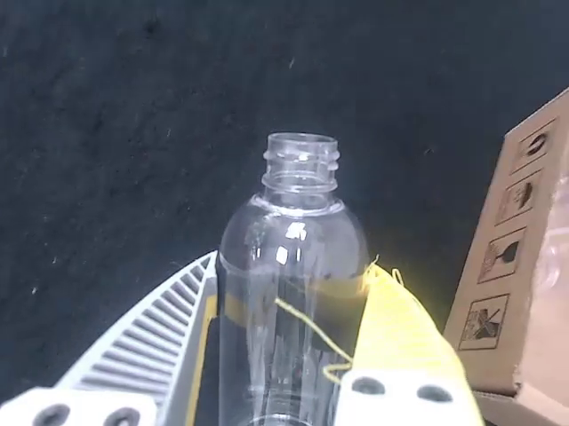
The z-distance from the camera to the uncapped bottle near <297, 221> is 0.112 m.
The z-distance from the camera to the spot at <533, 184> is 0.179 m.
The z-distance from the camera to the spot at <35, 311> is 0.152 m.
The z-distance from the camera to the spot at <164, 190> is 0.177 m.
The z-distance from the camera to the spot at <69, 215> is 0.166 m.
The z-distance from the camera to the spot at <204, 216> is 0.177 m.
